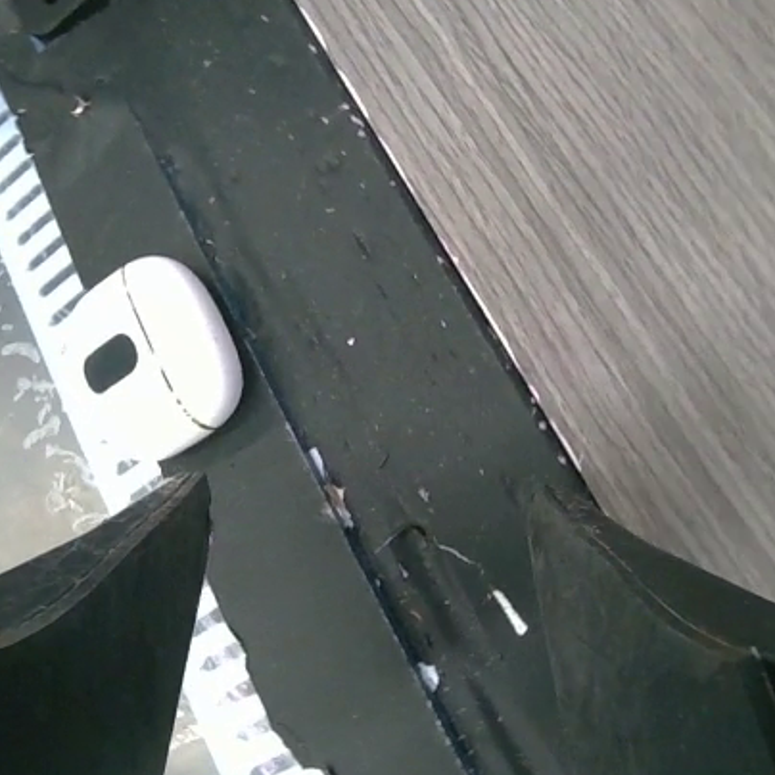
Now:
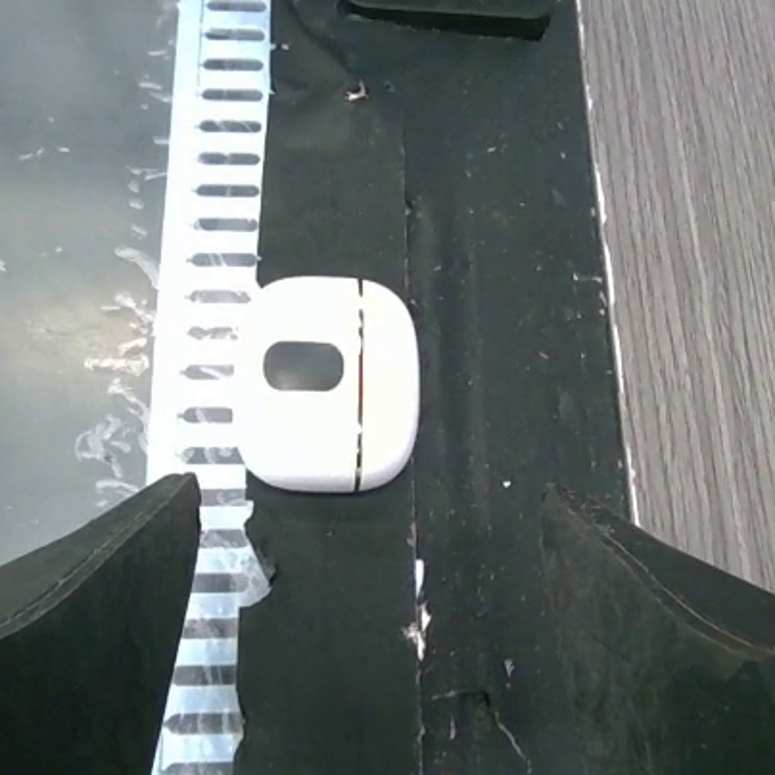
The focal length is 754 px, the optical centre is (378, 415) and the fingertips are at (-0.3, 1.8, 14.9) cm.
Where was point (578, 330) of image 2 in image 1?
[348, 166]
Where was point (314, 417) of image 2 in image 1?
[137, 399]
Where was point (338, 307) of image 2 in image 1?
[114, 301]
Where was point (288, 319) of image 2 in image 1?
[88, 334]
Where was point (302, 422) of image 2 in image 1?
[134, 407]
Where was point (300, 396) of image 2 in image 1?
[116, 389]
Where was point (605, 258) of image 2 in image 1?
[342, 81]
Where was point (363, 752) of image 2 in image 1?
[338, 624]
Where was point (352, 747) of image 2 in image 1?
[327, 624]
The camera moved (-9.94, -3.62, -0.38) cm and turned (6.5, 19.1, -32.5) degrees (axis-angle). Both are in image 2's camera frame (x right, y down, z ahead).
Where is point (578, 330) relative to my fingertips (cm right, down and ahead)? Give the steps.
Match in image 1: (348, 166)
Lens distortion: small
With the camera's turn undone = (348, 166) rotated by (-6.5, -19.1, 32.5) degrees = (223, 199)
Shift in x = 223 − 578 = -355 px
Pixels from centre = 223 − 378 = -155 px
Depth = (focal length × move right − pixels from centre × move ahead) / shift = (754 × (-9.94) − (-155) × (-0.38)) / (-355) = (-7494.76 − 58.9) / (-355) = -7553.66 / (-355) = 21.3 cm
Right of the camera = (x − centre x) × depth / focal length = (578 − 378) × 21.3 / 754 = 5.6 cm
Down from the camera = (y − centre y) × depth / focal length = (330 − 415) × 21.3 / 754 = -2.4 cm
Offset = (right, down, depth) − fingertips = (5.6, -2.4, 21.3) − (-0.3, 1.8, 14.9) = (5.9, -4.2, 6.4) cm
Between the fingers? no
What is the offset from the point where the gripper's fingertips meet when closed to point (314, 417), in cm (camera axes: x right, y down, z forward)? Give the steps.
Match in image 1: (137, 399)
Lens distortion: small
With the camera's turn undone = (137, 399) rotated by (-6.5, -19.1, 32.5) degrees = (-135, 258)
Shift in x = -135 − 314 = -449 px
Pixels from centre = -135 − 378 = -513 px
Depth = (focal length × move right − pixels from centre × move ahead) / shift = (754 × (-9.94) − (-513) × (-0.38)) / (-449) = (-7494.76 − 194.94) / (-449) = -7689.7 / (-449) = 17.1 cm
Right of the camera = (x − centre x) × depth / focal length = (314 − 378) × 17.1 / 754 = -1.5 cm
Down from the camera = (y − centre y) × depth / focal length = (417 − 415) × 17.1 / 754 = 0.0 cm
Offset = (right, down, depth) − fingertips = (-1.5, 0.0, 17.1) − (-0.3, 1.8, 14.9) = (-1.2, -1.8, 2.2) cm
Between the fingers? no
